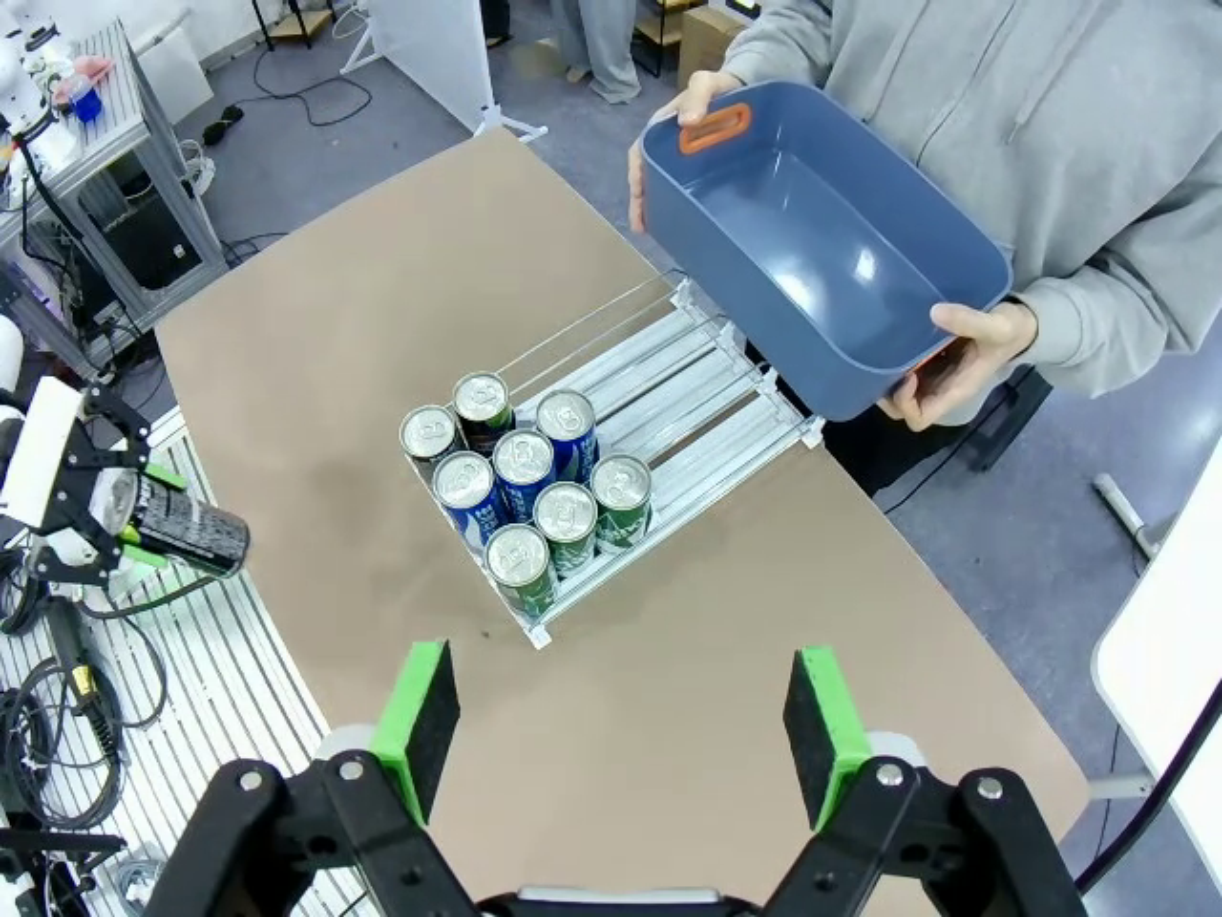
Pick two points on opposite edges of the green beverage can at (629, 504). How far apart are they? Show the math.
Real size ≈ 4.2 cm
Edge pixels: (598, 504), (650, 504)
Apparent size = 650 − 598 = 52 px
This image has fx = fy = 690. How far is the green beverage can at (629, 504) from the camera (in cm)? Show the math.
Distance = focal length × real size / apparent size = 690 × 4.2 / 52 = 55.7 cm
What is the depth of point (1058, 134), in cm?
40.8
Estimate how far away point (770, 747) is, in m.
0.61
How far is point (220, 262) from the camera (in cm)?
172.3
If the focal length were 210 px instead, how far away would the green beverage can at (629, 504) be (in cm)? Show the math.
Distance = focal length × real size / apparent size = 210 × 4.2 / 52 = 17.0 cm
